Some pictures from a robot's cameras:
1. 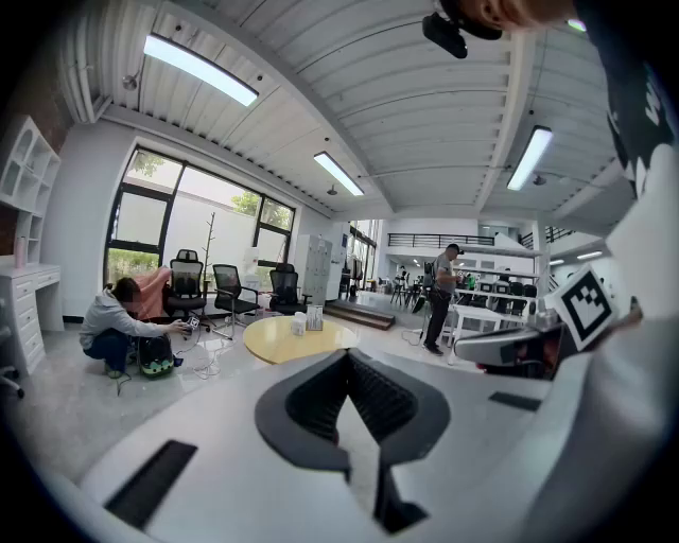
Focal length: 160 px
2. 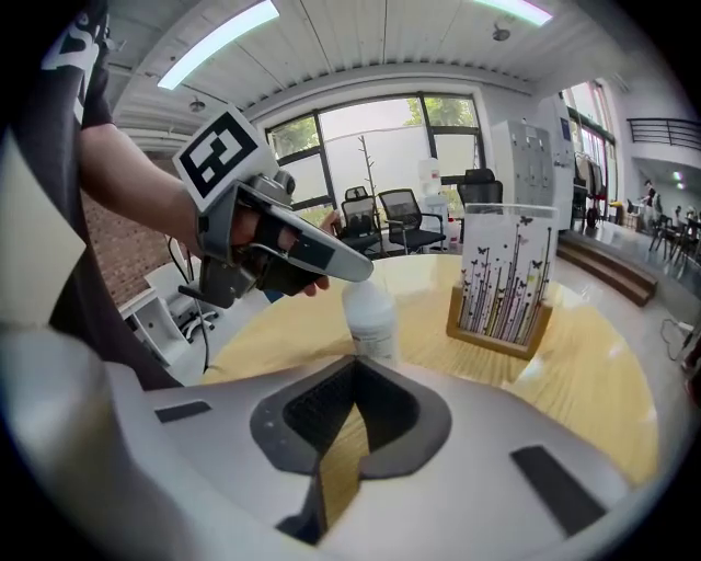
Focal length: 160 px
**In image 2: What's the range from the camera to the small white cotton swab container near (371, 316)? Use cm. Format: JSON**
{"value_cm": 13}

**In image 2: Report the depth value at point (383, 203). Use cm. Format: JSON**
{"value_cm": 183}

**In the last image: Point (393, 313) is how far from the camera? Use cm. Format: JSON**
{"value_cm": 13}

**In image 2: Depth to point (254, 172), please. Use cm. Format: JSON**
{"value_cm": 10}

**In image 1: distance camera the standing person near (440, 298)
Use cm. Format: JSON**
{"value_cm": 208}

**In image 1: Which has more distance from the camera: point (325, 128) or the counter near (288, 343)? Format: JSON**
{"value": "point (325, 128)"}

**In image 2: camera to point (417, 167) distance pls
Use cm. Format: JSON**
{"value_cm": 228}

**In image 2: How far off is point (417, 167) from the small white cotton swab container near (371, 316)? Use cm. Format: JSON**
{"value_cm": 294}

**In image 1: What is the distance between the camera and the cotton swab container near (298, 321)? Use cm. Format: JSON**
{"value_cm": 78}

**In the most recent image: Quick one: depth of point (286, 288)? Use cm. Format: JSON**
{"value_cm": 17}

